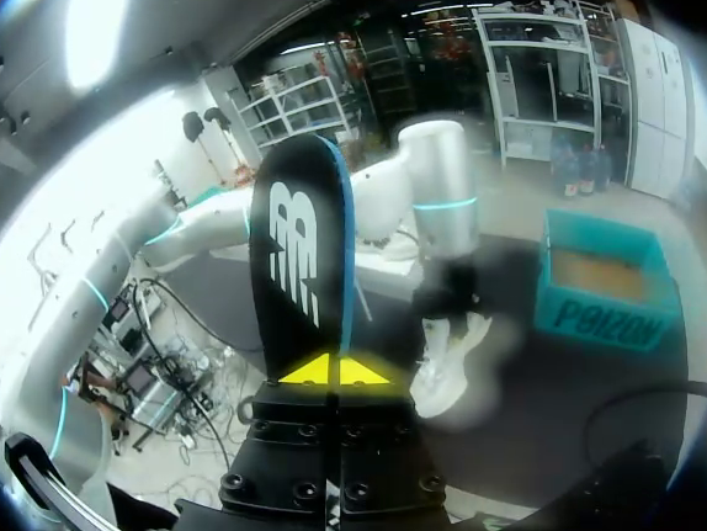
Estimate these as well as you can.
### How far from the surface at column 416, row 52 is the surface at column 462, row 90 in m? No need to be exact. Tell me briefly.
approx 1.0 meters

### I want to know how far the surface at column 416, row 52 is from the camera. I need it in m. No need to be exact. Tell me briefly.
Roughly 3.0 meters from the viewpoint.

### What is the distance between the camera and the surface at column 341, row 37 in m? No need to be exact. Tell me briefly.
Around 2.3 meters.

### Is the surface at column 442, row 275 further away from the camera than the surface at column 281, row 93?
Nope

### Please tell me the depth of the surface at column 173, row 125 as seen from the camera. I need it in m. No need to be exact. Tell me briefly.
Somewhere near 3.1 meters.

